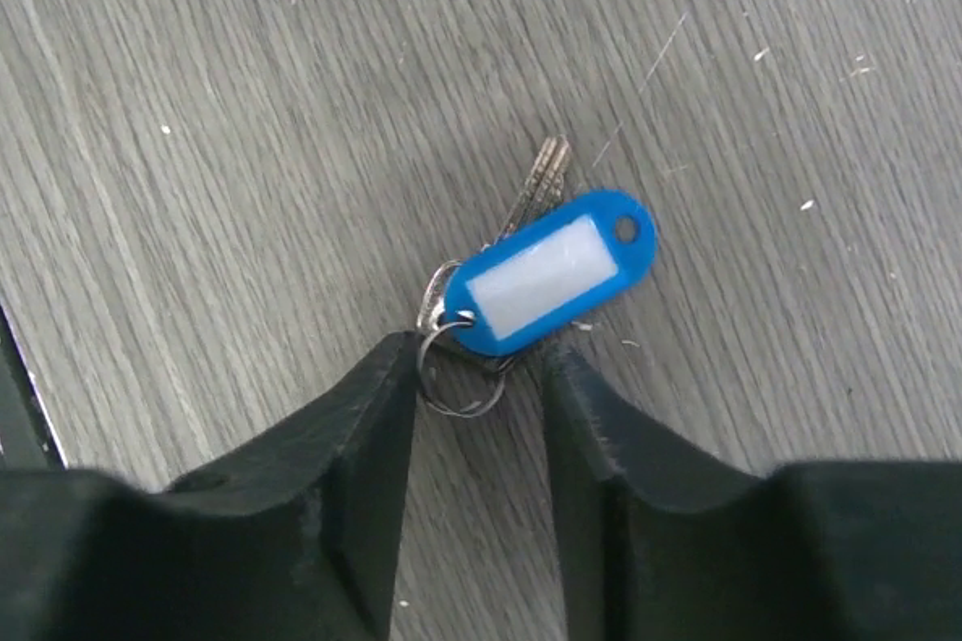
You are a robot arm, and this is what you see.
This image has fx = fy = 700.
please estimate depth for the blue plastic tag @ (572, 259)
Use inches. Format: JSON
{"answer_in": 6}
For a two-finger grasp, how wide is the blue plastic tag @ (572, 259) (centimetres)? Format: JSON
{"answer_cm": 2}
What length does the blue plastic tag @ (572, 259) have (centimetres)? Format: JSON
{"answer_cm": 4}
